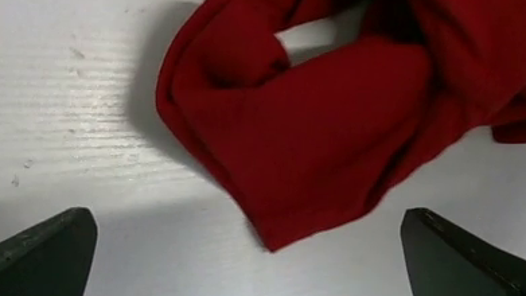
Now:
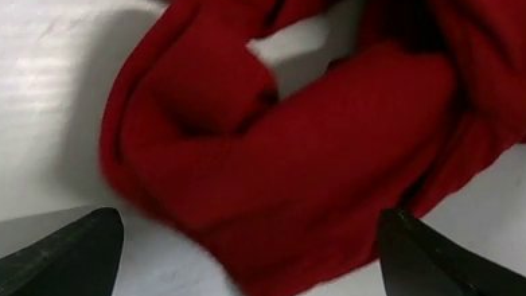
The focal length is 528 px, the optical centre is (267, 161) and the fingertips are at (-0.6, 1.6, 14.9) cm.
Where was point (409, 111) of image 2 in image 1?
[392, 85]
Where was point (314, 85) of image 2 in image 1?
[316, 59]
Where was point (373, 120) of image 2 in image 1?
[362, 89]
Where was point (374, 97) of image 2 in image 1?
[364, 73]
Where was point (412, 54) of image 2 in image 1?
[396, 44]
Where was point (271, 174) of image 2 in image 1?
[279, 121]
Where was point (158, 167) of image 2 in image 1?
[197, 106]
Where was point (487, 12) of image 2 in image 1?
[452, 10]
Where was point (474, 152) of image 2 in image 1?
[446, 126]
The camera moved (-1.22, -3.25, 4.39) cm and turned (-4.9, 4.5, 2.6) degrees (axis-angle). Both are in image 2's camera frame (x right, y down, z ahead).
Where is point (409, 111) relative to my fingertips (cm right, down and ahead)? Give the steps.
Match in image 1: (392, 85)
Lens distortion: small
With the camera's turn undone = (392, 85) rotated by (4.9, -4.5, -2.6) degrees = (346, 35)
Shift in y = 35 − 111 = -76 px
Pixels from centre = 35 − 161 = -126 px
Depth = (focal length × move down − pixels from centre × move ahead) / shift = (528 × (-3.25) − (-126) × 4.39) / (-76) = (-1716 − (-553.14)) / (-76) = -1162.86 / (-76) = 15.3 cm
Right of the camera = (x − centre x) × depth / focal length = (409 − 267) × 15.3 / 528 = 4.1 cm
Down from the camera = (y − centre y) × depth / focal length = (111 − 161) × 15.3 / 528 = -1.4 cm
Offset = (right, down, depth) − fingertips = (4.1, -1.4, 15.3) − (-0.6, 1.6, 14.9) = (4.7, -3.0, 0.4) cm
Between the fingers? no
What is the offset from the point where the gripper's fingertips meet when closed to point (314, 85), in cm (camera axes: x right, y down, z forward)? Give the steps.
Match in image 1: (316, 59)
Lens distortion: small
With the camera's turn undone = (316, 59) rotated by (4.9, -4.5, -2.6) degrees = (269, 11)
Shift in y = 11 − 85 = -74 px
Pixels from centre = 11 − 161 = -150 px
Depth = (focal length × move down − pixels from centre × move ahead) / shift = (528 × (-3.25) − (-150) × 4.39) / (-74) = (-1716 − (-658.5)) / (-74) = -1057.5 / (-74) = 14.3 cm
Right of the camera = (x − centre x) × depth / focal length = (314 − 267) × 14.3 / 528 = 1.3 cm
Down from the camera = (y − centre y) × depth / focal length = (85 − 161) × 14.3 / 528 = -2.1 cm
Offset = (right, down, depth) − fingertips = (1.3, -2.1, 14.3) − (-0.6, 1.6, 14.9) = (1.9, -3.7, -0.6) cm
Between the fingers? no
